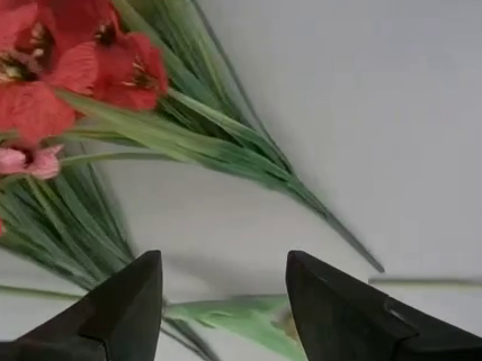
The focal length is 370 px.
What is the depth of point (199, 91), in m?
0.169
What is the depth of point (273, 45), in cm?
17.3
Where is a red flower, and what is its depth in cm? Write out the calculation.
Location: (132, 88)
Endpoints: (119, 105), (156, 48)
Size in the image = √((156 − 119)² + (105 − 48)²) = 68 px
Actual size ≈ 2.7 cm
Depth = focal length × actual size ÷ size in the image = 370 × 2.7 ÷ 68 = 14.7 cm
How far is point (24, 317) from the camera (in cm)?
22.8
